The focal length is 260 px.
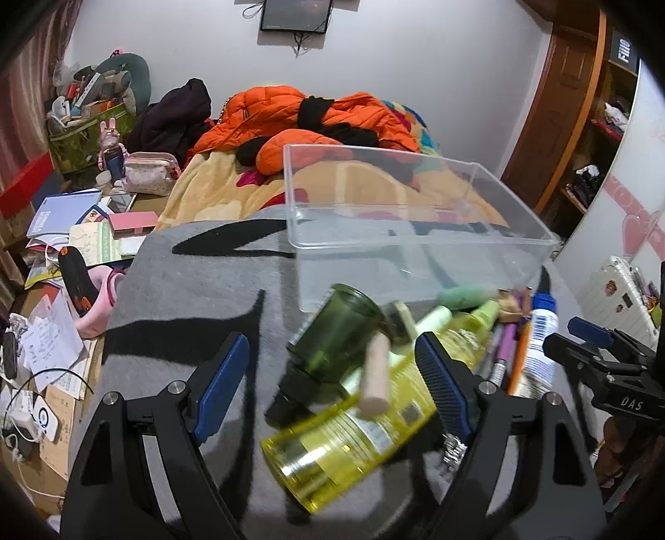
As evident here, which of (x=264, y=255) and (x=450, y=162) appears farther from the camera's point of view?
(x=450, y=162)

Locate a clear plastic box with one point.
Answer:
[416,243]

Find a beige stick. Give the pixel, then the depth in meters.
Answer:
(376, 378), 0.118 meters

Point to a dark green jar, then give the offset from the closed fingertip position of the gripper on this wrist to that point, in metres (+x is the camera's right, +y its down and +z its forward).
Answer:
[337,332], offset (0.003, 0.001, 0.009)

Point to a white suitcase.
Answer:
[615,291]

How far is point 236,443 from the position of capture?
118mm

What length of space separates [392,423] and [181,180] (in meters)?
0.729

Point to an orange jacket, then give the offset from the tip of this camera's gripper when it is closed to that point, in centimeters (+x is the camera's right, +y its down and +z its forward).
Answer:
(291, 112), offset (-11.4, -46.4, 47.4)

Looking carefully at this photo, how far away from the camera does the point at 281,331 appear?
0.567ft

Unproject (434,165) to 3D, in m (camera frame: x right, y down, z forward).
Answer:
(0.125, -0.127, 0.281)

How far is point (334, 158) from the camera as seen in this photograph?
0.256m

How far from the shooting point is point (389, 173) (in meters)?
0.279

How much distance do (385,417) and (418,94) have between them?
203.4cm

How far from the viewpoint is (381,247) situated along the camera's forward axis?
0.492 feet

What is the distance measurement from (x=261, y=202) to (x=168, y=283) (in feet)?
1.067

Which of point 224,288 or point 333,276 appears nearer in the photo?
point 333,276

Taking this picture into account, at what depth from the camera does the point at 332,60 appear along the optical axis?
49.30 inches

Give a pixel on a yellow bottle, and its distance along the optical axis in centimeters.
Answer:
(353, 432), 10.7 centimeters

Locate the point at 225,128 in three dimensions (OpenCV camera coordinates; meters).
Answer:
(-0.317, -0.413, 0.624)

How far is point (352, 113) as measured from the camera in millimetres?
669

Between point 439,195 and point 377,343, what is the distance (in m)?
0.248

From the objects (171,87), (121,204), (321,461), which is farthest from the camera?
(171,87)

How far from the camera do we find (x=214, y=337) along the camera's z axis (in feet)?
0.528
